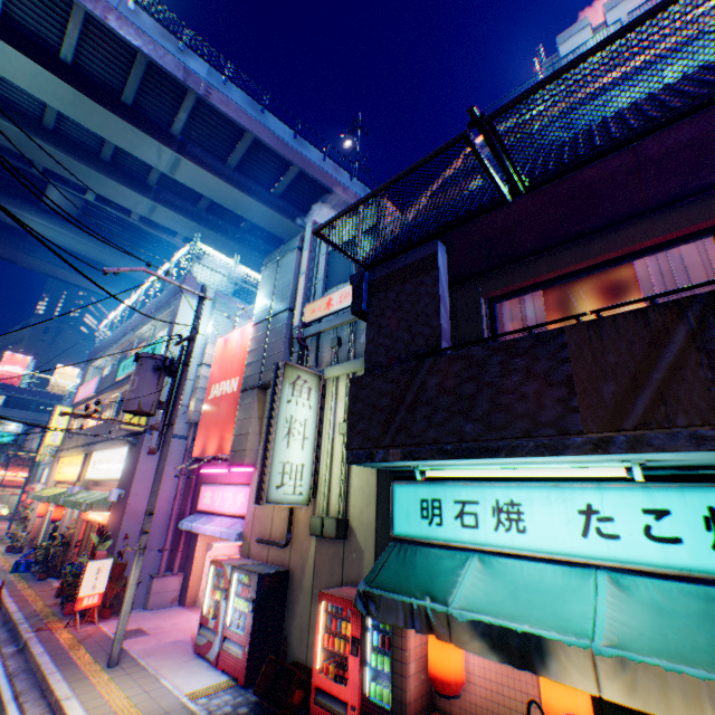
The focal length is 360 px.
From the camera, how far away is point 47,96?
1925 cm

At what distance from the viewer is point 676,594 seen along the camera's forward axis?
122 inches

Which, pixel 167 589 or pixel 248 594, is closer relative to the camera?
pixel 248 594

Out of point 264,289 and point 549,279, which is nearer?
point 549,279

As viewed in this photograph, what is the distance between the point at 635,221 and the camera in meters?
4.59

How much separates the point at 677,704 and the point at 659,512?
1431 mm

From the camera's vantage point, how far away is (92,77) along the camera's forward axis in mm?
19609

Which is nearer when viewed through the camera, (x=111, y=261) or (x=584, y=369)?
(x=584, y=369)

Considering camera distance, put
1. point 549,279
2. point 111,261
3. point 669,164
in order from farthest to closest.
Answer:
point 111,261 > point 549,279 > point 669,164

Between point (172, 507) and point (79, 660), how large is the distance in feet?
17.4

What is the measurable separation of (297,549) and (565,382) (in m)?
7.98

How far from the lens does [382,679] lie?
5.93 metres

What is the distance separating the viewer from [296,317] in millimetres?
11555

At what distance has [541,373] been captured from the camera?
3496 mm

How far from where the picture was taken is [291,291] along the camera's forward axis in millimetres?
12172

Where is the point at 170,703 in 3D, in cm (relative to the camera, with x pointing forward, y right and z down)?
(675, -353, 652)

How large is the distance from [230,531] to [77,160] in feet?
85.4

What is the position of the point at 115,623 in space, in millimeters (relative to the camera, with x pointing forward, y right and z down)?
(10523, -7120, 7843)

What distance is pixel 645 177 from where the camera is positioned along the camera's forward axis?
159 inches

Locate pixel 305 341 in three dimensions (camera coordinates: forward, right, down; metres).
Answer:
(11.23, -1.63, -0.51)

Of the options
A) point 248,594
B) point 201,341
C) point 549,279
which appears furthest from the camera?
point 201,341

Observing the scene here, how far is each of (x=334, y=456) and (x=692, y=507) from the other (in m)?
6.94

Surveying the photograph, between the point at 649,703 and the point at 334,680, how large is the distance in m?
5.27
